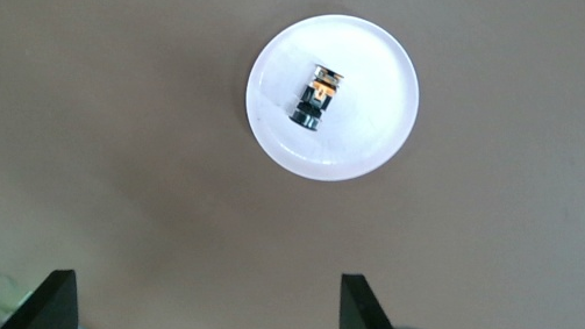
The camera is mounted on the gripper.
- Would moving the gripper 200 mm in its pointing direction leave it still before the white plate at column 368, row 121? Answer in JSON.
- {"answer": true}
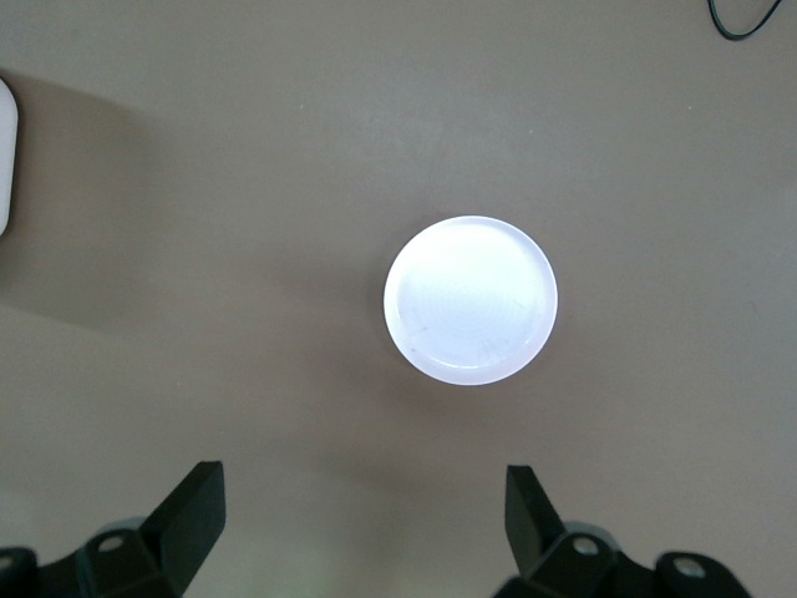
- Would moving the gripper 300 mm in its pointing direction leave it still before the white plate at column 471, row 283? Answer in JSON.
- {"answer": true}
